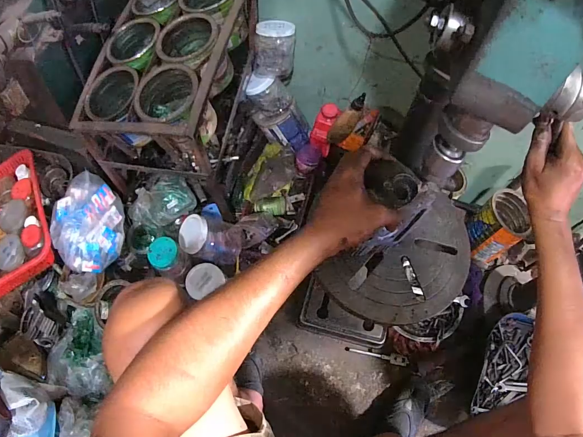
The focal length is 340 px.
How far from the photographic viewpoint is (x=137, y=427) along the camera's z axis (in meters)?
0.212

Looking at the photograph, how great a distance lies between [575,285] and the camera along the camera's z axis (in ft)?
0.933

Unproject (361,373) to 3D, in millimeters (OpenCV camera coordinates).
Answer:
(177, 394, 796)

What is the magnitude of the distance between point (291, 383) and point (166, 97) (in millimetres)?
728

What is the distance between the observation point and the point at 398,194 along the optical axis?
432 mm

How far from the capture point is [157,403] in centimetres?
23.6

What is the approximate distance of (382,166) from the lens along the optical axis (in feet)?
1.444

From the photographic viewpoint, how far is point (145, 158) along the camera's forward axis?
942 millimetres

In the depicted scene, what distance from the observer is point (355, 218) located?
1.243ft

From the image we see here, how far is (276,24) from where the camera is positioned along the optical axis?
0.726 metres

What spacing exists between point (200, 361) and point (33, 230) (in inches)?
24.42

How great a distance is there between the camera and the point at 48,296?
2.323 feet

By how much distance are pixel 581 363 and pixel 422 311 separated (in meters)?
0.258

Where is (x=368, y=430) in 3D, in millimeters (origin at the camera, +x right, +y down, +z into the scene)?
(180, 516, 702)

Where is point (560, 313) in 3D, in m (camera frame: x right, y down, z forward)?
(0.296, 0.094, 0.280)
